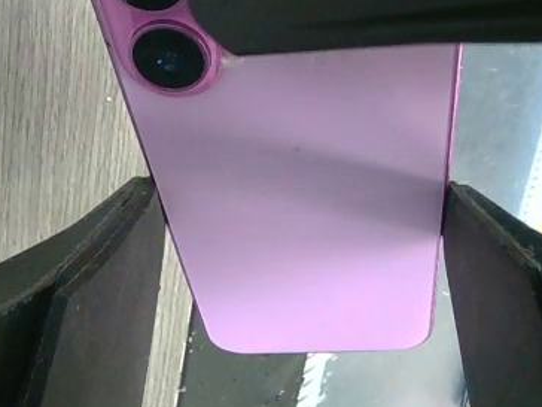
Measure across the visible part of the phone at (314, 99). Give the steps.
Real size ~ 7.3 cm
Endpoints: (145, 157), (462, 50)
Size in the image = sqrt((462 - 145)**2 + (157 - 50)**2) = 335 px
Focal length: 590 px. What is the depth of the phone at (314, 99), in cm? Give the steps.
Depth = focal length * real size / size in the image = 590 * 7.3 / 335 = 12.9 cm
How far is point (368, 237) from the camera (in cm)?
14.7
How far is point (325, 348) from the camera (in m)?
0.178
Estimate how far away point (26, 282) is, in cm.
8.0
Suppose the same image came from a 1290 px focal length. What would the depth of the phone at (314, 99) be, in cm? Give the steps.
Depth = focal length * real size / size in the image = 1290 * 7.3 / 335 = 28.1 cm
